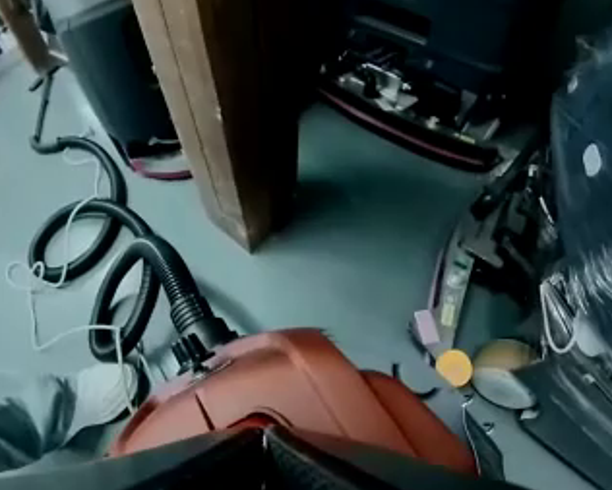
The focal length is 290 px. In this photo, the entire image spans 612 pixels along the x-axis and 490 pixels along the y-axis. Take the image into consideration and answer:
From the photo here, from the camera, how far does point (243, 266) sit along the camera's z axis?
66.3cm

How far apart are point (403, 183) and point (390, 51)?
1.224 feet

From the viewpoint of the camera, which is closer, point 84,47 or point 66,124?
point 84,47

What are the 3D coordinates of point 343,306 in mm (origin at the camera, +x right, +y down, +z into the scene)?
(83, 133, 625)

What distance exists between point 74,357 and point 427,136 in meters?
1.093

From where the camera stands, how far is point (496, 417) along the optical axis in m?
0.510

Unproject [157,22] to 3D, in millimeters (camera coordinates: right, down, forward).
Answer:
(-177, -292, 302)

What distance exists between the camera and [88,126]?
0.965 meters

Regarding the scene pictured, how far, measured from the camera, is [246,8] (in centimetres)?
29.2

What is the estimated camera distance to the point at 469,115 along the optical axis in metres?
0.792

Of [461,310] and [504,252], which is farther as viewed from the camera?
[461,310]

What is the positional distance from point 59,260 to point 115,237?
0.185 m

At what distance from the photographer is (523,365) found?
0.410 m

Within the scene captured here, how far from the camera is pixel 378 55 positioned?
782 millimetres

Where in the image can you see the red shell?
(306,370)

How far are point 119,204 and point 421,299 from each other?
777 mm

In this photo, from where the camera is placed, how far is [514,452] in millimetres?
476
